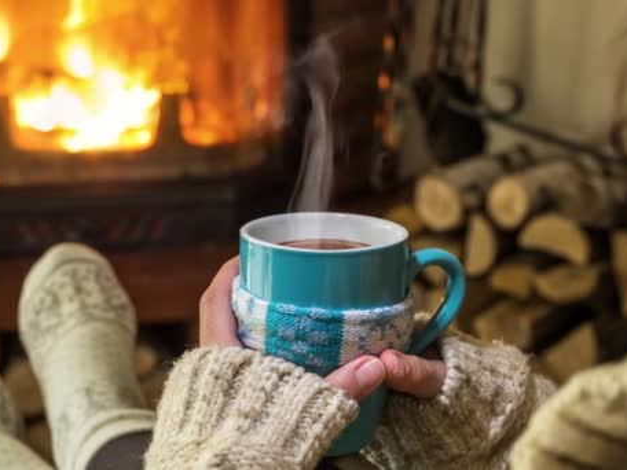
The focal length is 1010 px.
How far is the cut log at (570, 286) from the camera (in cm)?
143.3
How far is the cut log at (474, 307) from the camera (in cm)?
152.4
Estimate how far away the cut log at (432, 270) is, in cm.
155.0
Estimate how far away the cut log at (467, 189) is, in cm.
153.3
